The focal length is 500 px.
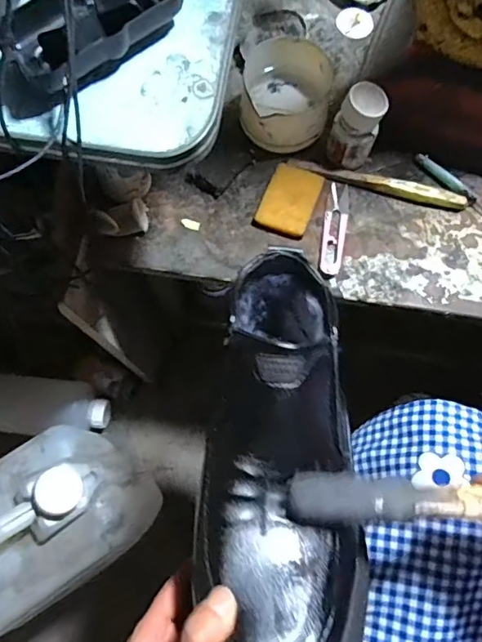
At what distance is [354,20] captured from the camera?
21.40 inches

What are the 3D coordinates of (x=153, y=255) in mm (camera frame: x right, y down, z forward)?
(-83, -63, 476)

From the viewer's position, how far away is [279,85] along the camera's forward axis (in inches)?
20.49

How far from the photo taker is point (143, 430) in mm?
809

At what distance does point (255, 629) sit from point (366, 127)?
403 millimetres

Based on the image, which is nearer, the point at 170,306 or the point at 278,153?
the point at 278,153

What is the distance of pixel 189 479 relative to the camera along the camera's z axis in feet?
2.570

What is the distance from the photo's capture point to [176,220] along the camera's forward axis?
0.486 metres

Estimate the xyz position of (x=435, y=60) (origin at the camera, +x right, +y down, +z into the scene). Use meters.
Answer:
(0.169, -0.227, 0.433)

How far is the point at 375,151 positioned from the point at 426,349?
37.7 centimetres

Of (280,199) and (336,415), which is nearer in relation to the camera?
(336,415)

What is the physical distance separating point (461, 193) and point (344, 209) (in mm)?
118

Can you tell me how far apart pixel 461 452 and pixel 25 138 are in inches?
14.39

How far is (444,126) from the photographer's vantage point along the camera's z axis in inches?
18.85

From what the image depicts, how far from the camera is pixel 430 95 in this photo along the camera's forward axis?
459mm

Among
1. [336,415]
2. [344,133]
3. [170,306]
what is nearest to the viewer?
[336,415]

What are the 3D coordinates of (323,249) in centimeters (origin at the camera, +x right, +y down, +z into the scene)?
(8.0, -6.9, 48.0)

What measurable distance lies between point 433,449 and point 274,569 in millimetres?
168

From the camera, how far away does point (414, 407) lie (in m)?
0.410

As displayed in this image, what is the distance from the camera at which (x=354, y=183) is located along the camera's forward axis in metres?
0.498

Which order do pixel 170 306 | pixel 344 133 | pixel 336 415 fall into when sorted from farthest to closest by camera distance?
1. pixel 170 306
2. pixel 344 133
3. pixel 336 415

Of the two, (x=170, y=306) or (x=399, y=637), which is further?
(x=170, y=306)

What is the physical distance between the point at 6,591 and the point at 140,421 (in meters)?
0.352
